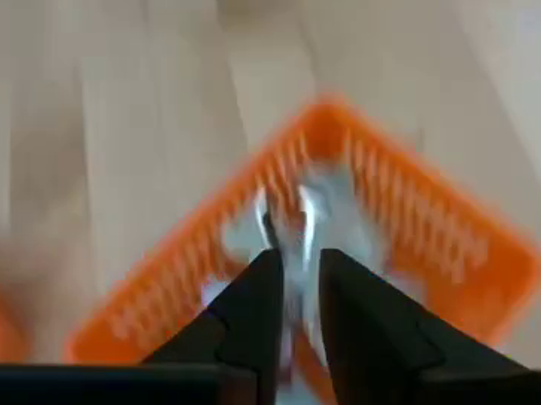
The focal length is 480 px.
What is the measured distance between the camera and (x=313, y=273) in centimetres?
21.1

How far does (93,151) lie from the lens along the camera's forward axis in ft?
0.940

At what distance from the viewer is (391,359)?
65 mm

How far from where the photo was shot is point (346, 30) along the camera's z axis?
30.1 centimetres

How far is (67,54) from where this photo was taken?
12.47 inches

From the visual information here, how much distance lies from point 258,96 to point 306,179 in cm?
9.3

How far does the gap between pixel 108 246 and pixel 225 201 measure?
9.7 centimetres

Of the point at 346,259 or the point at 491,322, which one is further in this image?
the point at 491,322

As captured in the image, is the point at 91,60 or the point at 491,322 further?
the point at 91,60

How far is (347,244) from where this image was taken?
8.77 inches

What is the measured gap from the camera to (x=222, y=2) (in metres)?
0.320

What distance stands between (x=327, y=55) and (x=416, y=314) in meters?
0.246

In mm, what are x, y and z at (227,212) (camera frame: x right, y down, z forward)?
(-18, 4, 204)

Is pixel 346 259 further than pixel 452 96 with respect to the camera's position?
No

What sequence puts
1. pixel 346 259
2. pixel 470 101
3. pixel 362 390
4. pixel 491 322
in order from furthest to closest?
pixel 470 101, pixel 491 322, pixel 346 259, pixel 362 390

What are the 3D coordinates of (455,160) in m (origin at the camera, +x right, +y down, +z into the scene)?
(0.099, -0.023, 0.262)

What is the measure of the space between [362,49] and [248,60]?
0.233 ft

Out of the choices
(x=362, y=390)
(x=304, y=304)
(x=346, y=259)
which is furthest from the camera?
(x=304, y=304)

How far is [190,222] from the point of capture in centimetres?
19.7

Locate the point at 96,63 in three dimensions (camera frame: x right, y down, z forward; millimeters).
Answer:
(-115, -92, 312)

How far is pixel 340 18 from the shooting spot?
305 millimetres

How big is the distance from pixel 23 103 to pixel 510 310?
297 mm

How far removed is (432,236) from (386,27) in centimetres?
14.8
